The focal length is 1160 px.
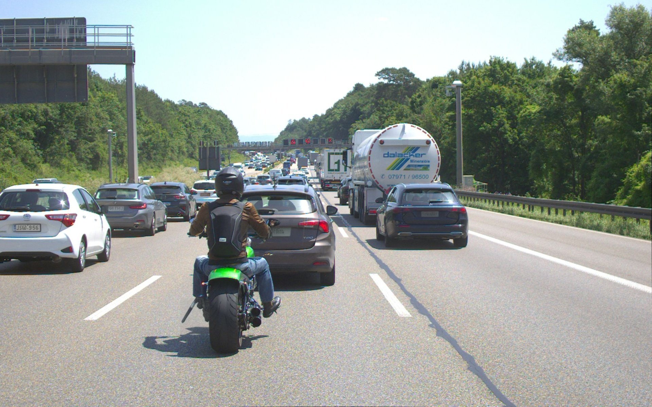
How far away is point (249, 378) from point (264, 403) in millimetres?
944

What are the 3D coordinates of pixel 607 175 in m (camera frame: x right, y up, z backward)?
(16.66, 1.39, -68.33)

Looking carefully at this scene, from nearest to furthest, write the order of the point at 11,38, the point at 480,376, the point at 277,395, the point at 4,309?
the point at 277,395
the point at 480,376
the point at 4,309
the point at 11,38

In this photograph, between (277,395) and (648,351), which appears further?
(648,351)

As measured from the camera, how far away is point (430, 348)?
35.7ft

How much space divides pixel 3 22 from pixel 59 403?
50.1 metres

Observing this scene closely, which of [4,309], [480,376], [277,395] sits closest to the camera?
[277,395]

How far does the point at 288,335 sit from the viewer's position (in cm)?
1167

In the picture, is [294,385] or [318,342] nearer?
[294,385]

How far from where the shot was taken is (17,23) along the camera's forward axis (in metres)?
55.4

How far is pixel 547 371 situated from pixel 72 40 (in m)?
47.3

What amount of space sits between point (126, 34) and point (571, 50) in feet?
115

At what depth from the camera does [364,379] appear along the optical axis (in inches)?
360

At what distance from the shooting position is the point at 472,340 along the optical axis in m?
11.4

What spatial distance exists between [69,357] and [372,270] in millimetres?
10147

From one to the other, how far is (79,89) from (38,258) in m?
37.3

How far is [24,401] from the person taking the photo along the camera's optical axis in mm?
8178

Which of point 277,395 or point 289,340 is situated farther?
point 289,340

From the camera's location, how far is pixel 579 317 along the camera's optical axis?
1324cm

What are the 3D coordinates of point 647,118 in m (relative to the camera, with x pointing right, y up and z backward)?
(19.12, 4.73, -68.86)

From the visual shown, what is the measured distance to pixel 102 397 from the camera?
8314 millimetres

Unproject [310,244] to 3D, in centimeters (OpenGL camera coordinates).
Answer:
(-18, -62, -1606)

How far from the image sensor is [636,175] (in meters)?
68.6
